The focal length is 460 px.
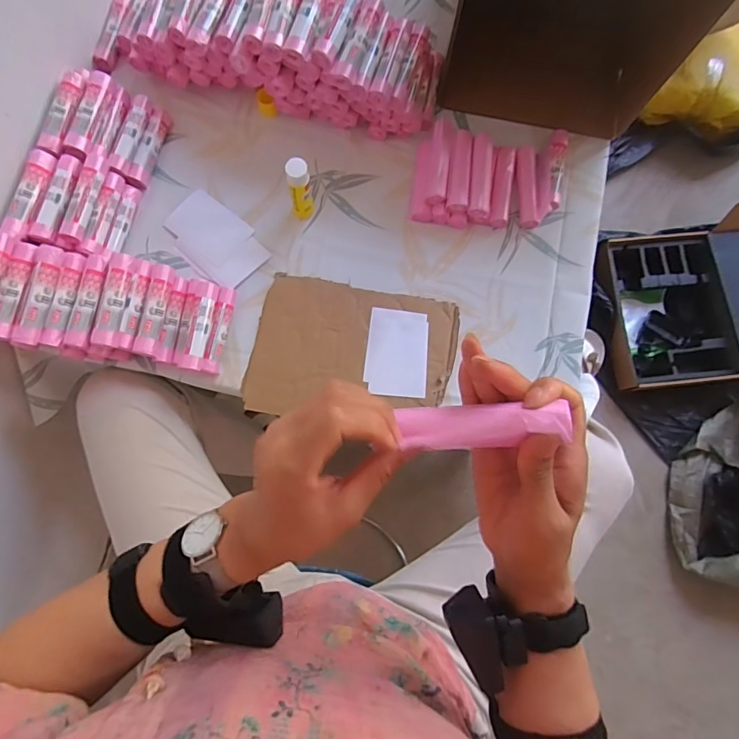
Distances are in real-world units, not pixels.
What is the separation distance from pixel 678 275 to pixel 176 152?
3.768 ft

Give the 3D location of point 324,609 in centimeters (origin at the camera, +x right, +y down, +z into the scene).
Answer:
(-4.1, 21.7, 41.8)

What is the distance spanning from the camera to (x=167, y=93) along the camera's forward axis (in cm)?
72.4

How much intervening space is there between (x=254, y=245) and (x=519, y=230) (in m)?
0.396

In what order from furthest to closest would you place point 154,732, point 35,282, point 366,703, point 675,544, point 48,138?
1. point 675,544
2. point 48,138
3. point 35,282
4. point 366,703
5. point 154,732

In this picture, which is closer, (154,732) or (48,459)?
(154,732)

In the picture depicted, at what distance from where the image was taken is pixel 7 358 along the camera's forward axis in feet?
2.072

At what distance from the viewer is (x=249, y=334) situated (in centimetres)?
65.5

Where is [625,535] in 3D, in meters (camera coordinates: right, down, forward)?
(0.613, 0.399, 1.114)

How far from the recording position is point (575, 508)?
29.4 centimetres

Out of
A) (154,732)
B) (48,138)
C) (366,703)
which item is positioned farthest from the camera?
(48,138)

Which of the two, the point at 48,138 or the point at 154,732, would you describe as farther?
the point at 48,138

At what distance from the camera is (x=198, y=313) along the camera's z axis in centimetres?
60.5

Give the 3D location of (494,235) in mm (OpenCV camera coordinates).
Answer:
(189, -201, 700)

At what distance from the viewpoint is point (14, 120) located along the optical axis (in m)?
0.576

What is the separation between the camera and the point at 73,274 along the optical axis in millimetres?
582

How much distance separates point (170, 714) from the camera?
25.2cm

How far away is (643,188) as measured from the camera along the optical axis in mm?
1268

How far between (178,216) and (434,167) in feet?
1.239

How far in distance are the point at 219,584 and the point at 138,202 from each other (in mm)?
579

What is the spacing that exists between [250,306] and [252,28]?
1.173ft

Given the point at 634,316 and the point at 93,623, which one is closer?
the point at 93,623

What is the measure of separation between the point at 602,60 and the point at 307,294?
0.613m
